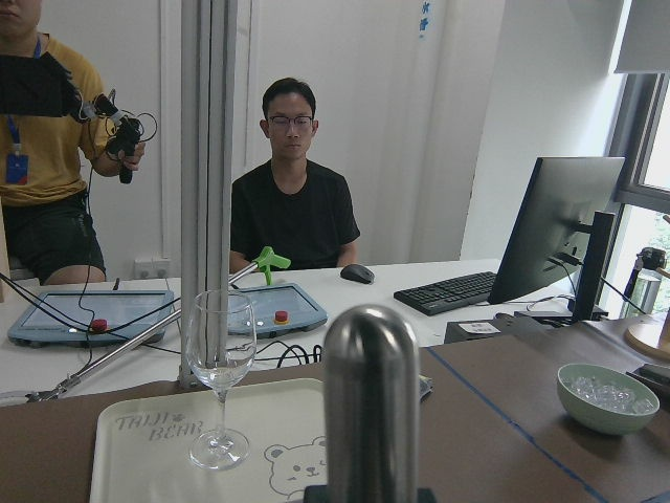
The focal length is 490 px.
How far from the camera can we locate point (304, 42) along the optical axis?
251.8cm

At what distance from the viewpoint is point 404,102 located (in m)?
2.705

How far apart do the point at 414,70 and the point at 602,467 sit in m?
2.342

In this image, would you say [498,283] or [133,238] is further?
[133,238]

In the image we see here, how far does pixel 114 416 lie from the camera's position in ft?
2.041

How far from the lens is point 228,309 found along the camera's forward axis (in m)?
0.551

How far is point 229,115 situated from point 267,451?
414mm

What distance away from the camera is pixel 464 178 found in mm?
2415

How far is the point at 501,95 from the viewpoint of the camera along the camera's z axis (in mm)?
2282

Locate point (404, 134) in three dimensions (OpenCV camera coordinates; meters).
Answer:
(0.385, -0.667, 2.717)

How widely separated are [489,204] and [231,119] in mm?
2068

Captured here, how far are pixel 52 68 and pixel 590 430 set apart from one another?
4.098ft

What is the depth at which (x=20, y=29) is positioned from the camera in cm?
131.5

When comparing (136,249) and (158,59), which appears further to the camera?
(136,249)

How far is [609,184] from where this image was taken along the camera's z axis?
124.4 cm

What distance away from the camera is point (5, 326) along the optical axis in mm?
1040

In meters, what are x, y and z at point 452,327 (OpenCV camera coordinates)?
(0.261, 0.163, 1.084)

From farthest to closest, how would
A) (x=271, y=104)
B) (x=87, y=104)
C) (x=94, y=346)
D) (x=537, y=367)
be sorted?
(x=271, y=104), (x=87, y=104), (x=94, y=346), (x=537, y=367)

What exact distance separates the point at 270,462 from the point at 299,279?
0.897m

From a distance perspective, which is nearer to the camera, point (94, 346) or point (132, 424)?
point (132, 424)

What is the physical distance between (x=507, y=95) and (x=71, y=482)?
7.569 ft

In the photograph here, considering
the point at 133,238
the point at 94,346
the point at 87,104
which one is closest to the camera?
the point at 94,346

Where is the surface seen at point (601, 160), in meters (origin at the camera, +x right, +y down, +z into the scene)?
(0.625, -0.220, 1.144)
